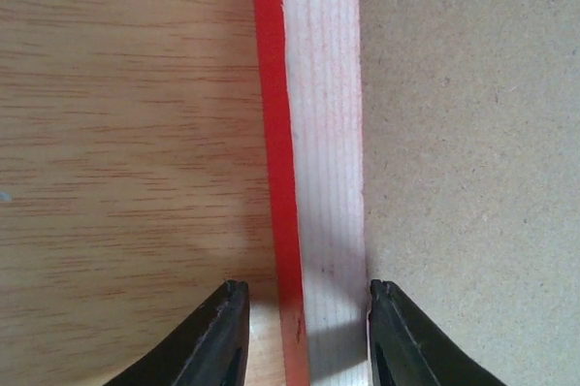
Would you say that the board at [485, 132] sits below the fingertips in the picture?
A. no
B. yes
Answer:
A
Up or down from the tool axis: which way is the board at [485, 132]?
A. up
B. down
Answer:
A
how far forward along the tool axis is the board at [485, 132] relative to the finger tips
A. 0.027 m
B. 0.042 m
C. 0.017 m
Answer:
A
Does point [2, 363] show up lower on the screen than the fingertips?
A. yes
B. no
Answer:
A
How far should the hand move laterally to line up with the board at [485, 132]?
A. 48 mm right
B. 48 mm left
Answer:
A
